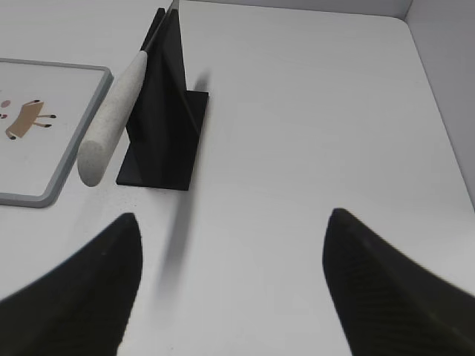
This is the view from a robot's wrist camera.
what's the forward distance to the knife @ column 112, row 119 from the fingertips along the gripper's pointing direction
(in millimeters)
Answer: 142
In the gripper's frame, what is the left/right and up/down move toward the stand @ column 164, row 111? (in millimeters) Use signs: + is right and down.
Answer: (-68, 32)
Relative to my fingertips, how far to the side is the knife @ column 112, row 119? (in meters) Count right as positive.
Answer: -0.081
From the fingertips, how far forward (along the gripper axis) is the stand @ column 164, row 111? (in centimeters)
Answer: 26.4
